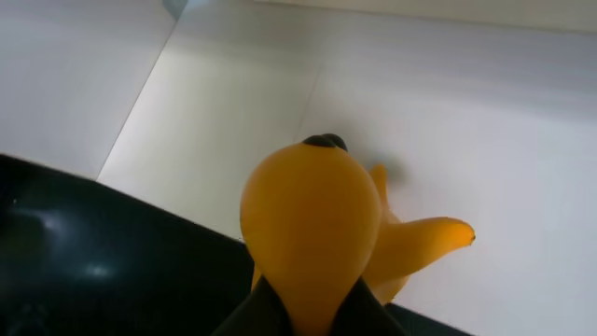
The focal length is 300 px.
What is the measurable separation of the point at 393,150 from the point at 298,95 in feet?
0.271

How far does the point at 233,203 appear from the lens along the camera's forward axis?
219 mm

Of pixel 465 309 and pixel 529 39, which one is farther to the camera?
pixel 529 39

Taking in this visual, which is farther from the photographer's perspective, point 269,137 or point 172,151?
point 172,151

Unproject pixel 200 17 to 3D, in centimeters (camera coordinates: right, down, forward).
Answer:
(-8.9, -14.7, 29.1)

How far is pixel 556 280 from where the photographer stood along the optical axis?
0.503ft

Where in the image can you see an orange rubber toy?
(312, 232)

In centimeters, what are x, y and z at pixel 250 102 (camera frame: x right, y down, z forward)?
(-3.3, -5.3, 24.3)

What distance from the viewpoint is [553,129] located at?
0.177m

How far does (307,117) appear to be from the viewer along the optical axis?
8.82 inches

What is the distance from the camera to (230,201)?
220 mm

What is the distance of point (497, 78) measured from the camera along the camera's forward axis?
0.195 m

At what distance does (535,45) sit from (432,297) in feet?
0.574

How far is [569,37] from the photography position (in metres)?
0.191

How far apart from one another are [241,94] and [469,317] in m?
0.214

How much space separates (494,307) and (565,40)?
0.565 ft

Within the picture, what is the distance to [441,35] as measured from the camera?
216 mm

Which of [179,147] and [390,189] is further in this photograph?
[179,147]
